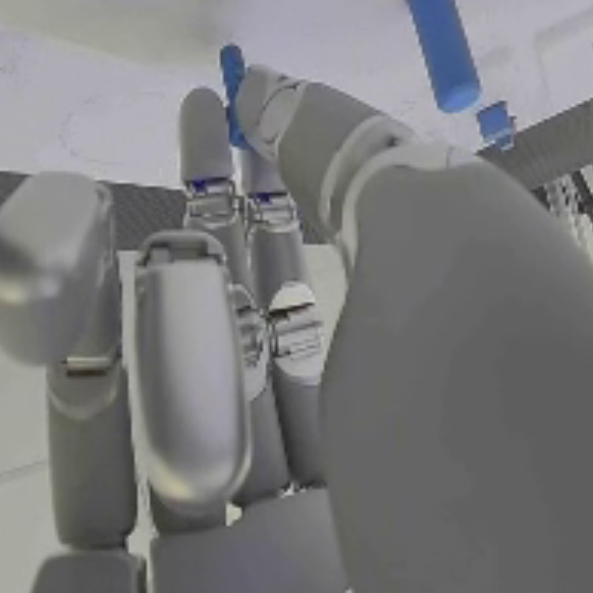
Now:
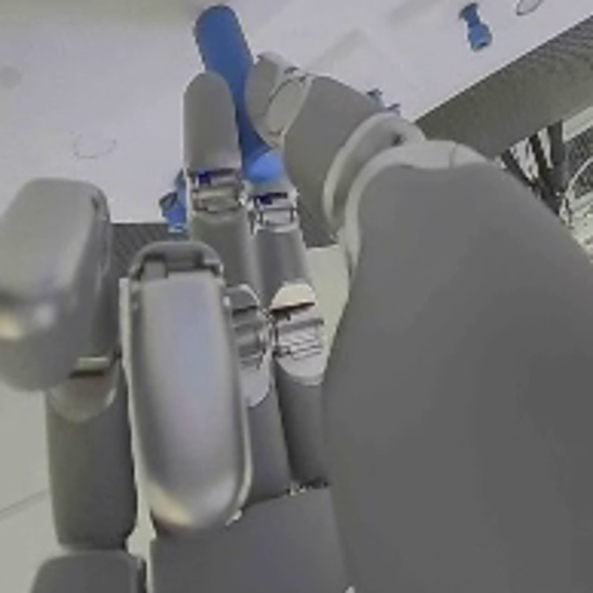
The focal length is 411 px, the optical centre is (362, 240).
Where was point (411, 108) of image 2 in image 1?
[519, 121]
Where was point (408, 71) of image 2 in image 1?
[532, 87]
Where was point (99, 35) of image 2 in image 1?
[300, 10]
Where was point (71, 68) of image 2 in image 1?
[260, 37]
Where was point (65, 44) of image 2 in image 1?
[265, 12]
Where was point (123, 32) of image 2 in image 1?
[322, 11]
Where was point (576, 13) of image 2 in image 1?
out of view
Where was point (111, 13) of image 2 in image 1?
out of view
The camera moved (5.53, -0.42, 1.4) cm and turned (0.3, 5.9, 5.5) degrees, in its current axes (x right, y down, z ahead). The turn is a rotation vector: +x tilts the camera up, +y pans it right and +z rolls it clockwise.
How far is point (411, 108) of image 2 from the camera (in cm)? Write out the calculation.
Same point in image 1: (519, 121)
Lens distortion: too large to triangulate
Depth by eye ~ 32.9 cm
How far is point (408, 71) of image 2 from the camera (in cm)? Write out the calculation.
Same point in image 1: (532, 87)
Lens distortion: too large to triangulate
Depth by eye ~ 26.8 cm
